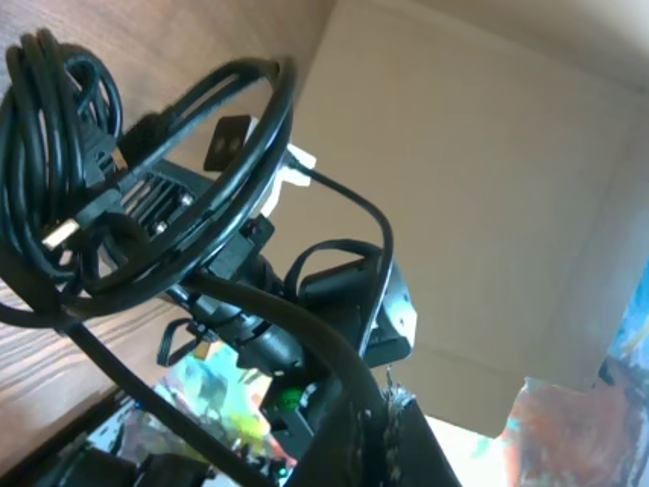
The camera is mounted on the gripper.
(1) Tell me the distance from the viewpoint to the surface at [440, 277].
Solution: approx. 98.8 centimeters
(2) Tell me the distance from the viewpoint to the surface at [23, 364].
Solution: approx. 43.2 centimeters
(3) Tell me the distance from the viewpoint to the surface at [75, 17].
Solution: approx. 32.8 centimeters
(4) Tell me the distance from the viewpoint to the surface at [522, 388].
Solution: approx. 100.8 centimeters
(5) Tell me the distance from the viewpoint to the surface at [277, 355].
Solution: approx. 33.7 centimeters
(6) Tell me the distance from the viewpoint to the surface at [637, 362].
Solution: approx. 241.4 centimeters
